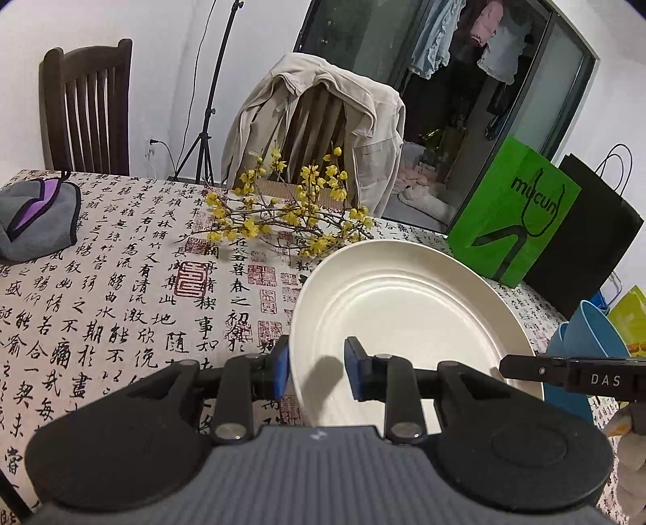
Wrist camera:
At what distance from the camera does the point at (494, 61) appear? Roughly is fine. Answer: Approx. 2.02 m.
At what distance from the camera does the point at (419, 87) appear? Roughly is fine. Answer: Approx. 2.56 m.
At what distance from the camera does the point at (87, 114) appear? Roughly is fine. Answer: Approx. 0.53 m.
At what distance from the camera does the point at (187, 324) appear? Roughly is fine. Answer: Approx. 0.28 m.
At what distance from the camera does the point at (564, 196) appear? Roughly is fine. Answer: Approx. 0.43 m.
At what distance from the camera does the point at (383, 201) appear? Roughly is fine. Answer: Approx. 1.28 m.
